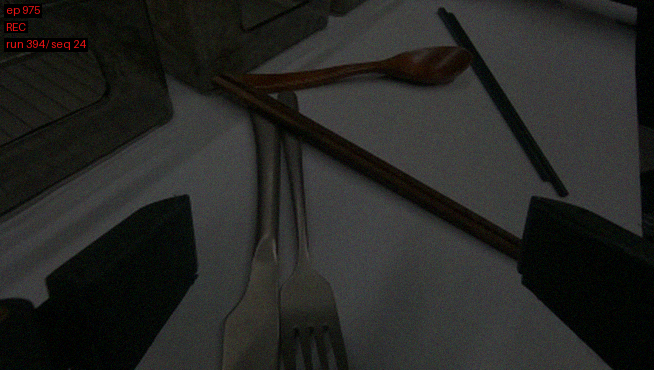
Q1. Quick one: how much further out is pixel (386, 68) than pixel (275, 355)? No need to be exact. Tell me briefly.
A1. 13 cm more distance.

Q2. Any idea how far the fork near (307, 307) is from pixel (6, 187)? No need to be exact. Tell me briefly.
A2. About 14 cm.

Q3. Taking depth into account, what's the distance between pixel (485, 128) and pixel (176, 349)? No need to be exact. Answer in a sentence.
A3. I'd say 22 cm.

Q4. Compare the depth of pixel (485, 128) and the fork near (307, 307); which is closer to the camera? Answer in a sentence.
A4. It looks like the fork near (307, 307) is nearer.

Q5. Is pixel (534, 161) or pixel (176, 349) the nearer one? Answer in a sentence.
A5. Pixel (176, 349) is closer to the camera.

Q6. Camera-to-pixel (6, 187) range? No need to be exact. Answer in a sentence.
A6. It's roughly 14 cm from the lens.

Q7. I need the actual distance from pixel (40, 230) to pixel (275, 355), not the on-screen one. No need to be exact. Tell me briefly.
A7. Best guess: 12 cm.

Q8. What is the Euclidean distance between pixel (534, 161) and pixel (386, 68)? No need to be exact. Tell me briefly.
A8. approx 12 cm

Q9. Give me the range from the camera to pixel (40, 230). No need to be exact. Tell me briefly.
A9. About 15 cm.

